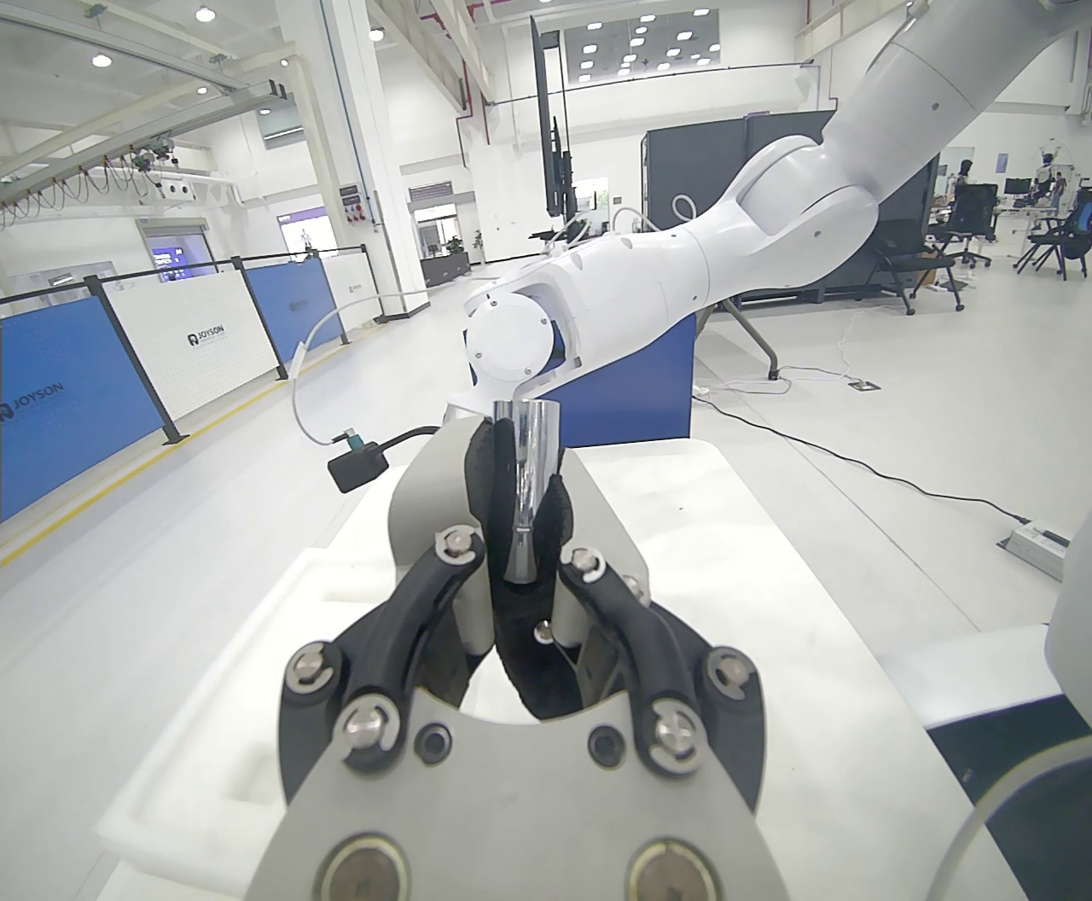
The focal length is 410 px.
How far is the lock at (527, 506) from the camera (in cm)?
11.0
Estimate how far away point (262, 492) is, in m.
2.043
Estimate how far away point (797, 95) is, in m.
5.596
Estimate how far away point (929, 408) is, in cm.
186.1
